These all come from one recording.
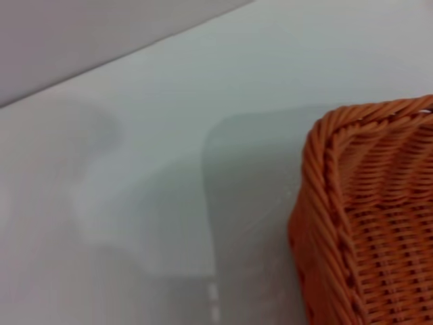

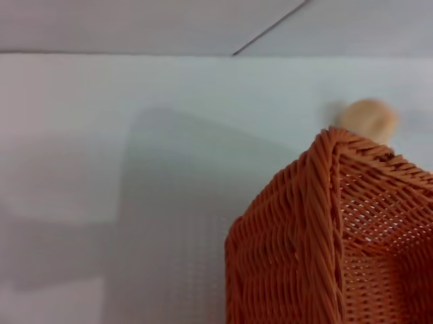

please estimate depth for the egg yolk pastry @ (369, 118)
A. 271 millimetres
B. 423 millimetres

B

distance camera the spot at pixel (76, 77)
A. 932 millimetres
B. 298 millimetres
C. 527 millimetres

B

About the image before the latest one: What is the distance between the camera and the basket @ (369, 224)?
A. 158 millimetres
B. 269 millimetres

B

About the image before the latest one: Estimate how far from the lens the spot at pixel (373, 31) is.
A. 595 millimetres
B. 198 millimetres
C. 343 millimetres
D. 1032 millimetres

C

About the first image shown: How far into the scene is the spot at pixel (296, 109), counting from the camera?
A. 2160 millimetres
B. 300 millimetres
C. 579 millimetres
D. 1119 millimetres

B

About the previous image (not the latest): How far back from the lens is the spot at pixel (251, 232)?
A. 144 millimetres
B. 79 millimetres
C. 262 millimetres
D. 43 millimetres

C

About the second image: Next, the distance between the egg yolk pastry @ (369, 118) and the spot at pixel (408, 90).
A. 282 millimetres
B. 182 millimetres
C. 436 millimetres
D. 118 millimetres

B

